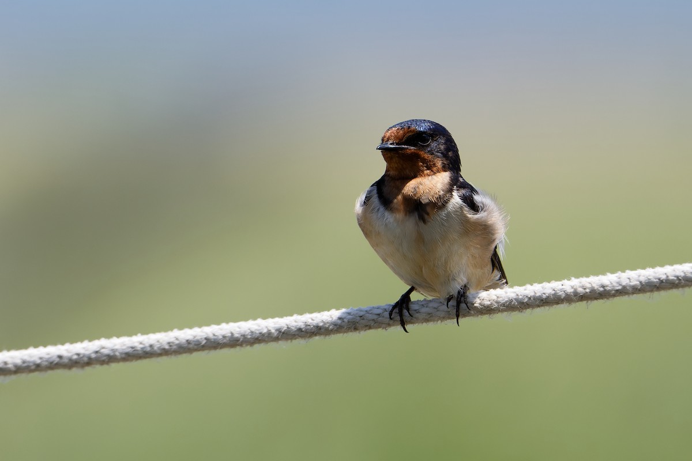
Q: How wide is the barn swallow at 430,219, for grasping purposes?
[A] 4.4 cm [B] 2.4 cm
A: [A]
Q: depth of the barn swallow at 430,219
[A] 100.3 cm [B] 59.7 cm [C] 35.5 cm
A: [C]
